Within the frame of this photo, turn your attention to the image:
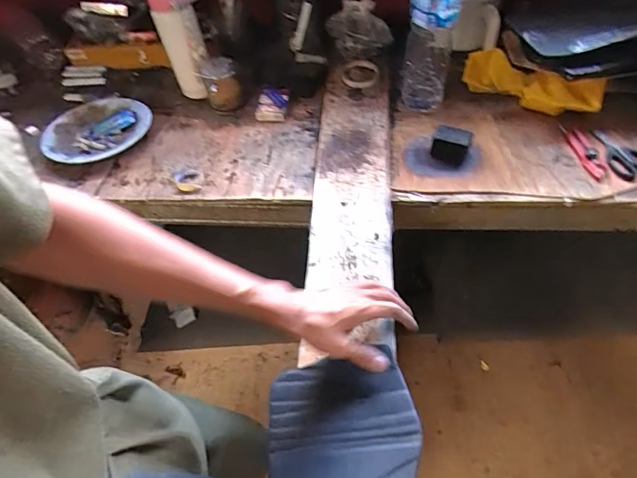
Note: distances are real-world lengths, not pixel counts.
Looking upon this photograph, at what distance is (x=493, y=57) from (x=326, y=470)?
2.826 ft

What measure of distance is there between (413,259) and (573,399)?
69.8 centimetres

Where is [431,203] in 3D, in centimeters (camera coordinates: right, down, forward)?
(19.9, -6.2, 70.5)

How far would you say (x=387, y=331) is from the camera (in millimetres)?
533

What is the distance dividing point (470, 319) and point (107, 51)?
1358mm

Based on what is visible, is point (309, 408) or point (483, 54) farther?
point (483, 54)

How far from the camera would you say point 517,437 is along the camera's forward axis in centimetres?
123.4

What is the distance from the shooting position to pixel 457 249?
1.365 metres

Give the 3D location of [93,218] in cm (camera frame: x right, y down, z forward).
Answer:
(-18.7, -1.7, 36.2)

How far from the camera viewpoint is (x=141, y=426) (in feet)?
1.373

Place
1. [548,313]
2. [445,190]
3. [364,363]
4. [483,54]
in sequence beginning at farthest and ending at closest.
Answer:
1. [548,313]
2. [483,54]
3. [445,190]
4. [364,363]

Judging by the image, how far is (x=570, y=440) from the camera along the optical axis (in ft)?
4.016

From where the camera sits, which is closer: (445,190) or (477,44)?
(445,190)

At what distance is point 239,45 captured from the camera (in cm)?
99.4

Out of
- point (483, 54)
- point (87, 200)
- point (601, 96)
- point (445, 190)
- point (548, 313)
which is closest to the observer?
point (87, 200)

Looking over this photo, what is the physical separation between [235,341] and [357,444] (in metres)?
1.090

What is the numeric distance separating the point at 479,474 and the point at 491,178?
0.958 meters

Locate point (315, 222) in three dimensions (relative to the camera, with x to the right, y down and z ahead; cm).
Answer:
(-0.3, -2.6, 66.2)

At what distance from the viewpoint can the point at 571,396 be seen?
1297mm

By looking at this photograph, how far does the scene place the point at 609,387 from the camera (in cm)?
131.6

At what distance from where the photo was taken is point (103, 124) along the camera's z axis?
2.928 feet

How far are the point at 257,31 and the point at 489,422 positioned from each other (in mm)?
1310

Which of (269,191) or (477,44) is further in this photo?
(477,44)
